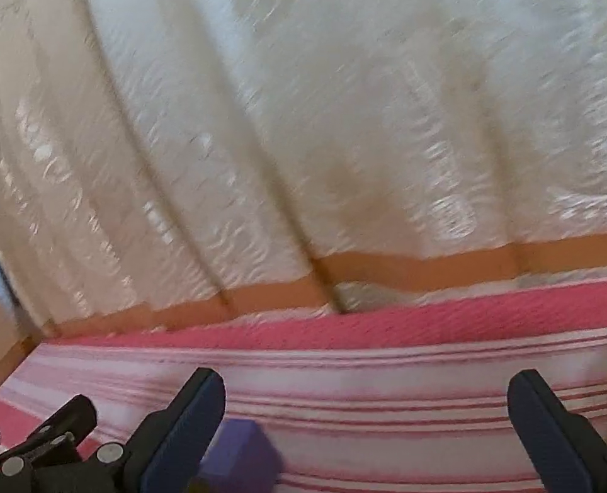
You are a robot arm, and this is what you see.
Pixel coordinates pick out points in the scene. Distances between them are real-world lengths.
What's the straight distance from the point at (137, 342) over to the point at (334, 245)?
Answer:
Approximately 24.6 cm
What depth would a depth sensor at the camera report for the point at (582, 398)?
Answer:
Approximately 15.4 cm
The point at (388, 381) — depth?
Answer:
Approximately 22.7 cm
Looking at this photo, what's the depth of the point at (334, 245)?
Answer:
Approximately 31.6 cm
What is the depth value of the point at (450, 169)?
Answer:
Approximately 23.1 cm
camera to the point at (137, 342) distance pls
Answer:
Approximately 39.0 cm
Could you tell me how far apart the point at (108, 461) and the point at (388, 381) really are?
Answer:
Approximately 19.0 cm
